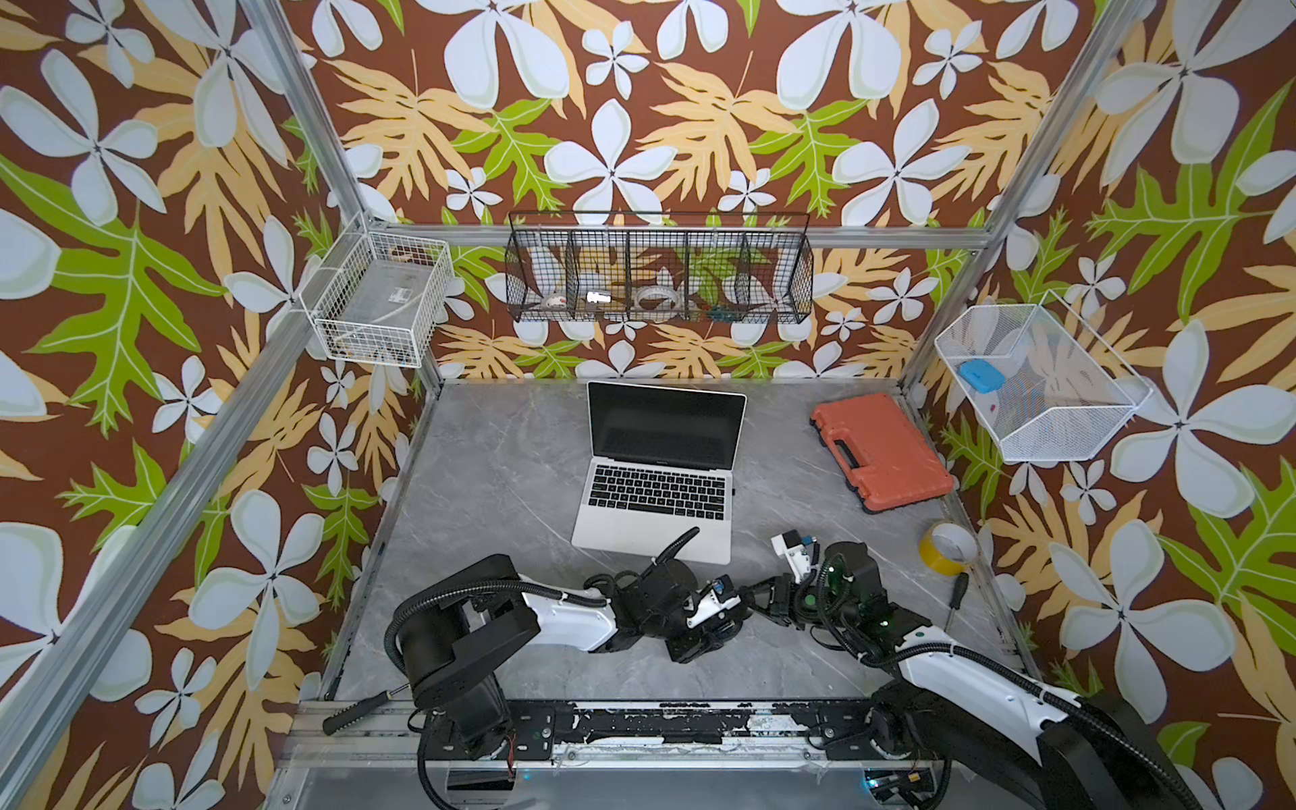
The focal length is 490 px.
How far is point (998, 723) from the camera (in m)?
0.501
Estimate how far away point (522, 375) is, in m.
1.262
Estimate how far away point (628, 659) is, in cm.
82.8
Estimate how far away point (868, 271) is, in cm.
102.1
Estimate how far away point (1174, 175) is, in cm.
62.3
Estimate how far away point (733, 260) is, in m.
0.973
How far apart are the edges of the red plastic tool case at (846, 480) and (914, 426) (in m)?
0.217
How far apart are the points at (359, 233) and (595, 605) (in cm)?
79.2
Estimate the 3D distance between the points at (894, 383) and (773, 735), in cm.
87.5
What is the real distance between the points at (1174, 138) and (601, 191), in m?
0.796
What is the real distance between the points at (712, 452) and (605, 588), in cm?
50.1
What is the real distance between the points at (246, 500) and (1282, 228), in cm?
125.3
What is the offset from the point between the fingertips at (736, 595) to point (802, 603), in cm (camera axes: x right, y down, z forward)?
8.0, -1.8, -8.9
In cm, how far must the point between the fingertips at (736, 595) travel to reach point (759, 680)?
14.2
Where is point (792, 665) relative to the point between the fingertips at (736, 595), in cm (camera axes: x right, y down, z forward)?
9.4, 12.0, 1.0
